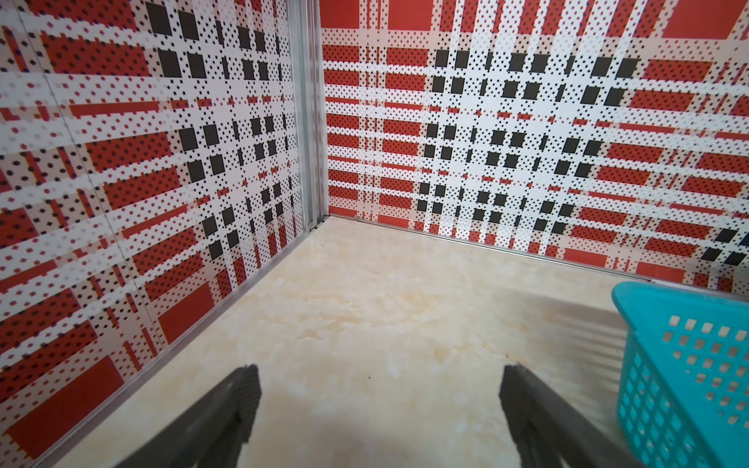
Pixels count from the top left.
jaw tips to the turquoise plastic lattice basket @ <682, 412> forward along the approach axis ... 20 mm.
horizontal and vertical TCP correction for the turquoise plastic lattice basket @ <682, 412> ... 161 mm right, 54 mm down.
